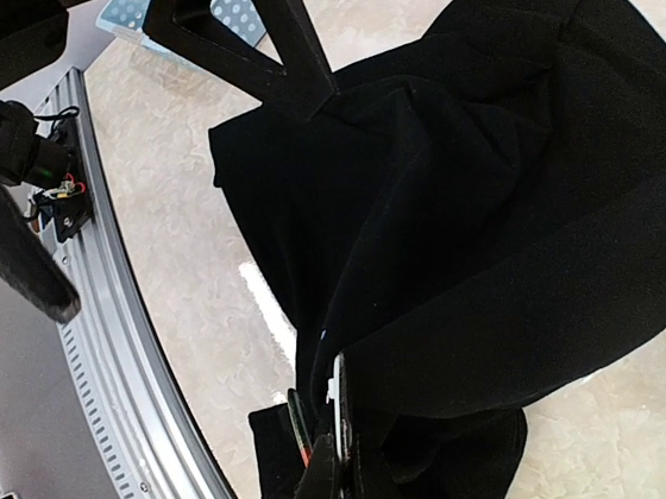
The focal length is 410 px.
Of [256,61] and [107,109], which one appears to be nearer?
[256,61]

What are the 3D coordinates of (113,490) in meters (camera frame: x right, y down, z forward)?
(-0.232, 0.256, 0.334)

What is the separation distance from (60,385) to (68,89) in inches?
17.44

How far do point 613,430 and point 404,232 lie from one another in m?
0.20

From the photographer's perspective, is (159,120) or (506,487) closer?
(506,487)

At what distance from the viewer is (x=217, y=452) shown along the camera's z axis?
1.001ft

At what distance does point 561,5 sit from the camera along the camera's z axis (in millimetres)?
251

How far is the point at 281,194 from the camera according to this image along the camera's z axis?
0.31m

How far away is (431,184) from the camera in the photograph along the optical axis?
240 mm

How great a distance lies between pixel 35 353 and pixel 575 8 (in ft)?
2.27

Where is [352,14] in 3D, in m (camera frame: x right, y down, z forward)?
(0.019, -0.225, 0.344)

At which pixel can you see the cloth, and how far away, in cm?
(488, 227), 23.3 cm

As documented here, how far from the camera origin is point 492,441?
0.704 feet

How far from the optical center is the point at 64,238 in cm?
42.1

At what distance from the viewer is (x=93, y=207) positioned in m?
0.42

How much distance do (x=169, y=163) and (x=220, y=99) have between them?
83 mm

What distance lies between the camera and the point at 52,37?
8.8cm

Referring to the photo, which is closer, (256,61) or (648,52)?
(256,61)

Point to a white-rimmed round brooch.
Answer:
[338,400]
